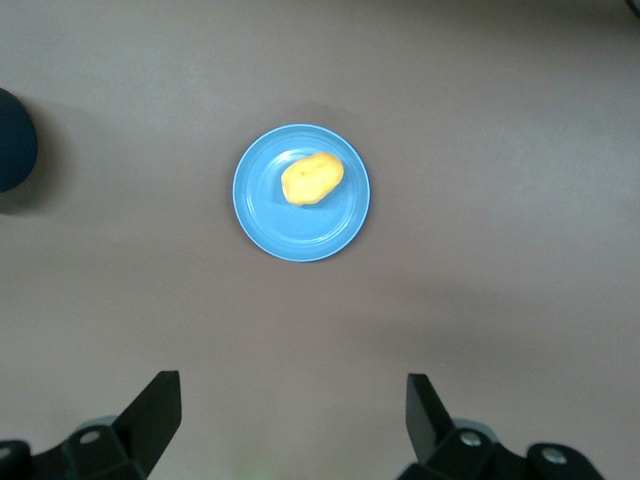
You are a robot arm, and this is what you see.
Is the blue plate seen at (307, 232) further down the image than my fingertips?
no
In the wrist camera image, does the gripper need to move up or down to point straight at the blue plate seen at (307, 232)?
up
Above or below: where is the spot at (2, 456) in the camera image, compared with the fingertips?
below
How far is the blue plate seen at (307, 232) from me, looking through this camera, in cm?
about 58.6 cm
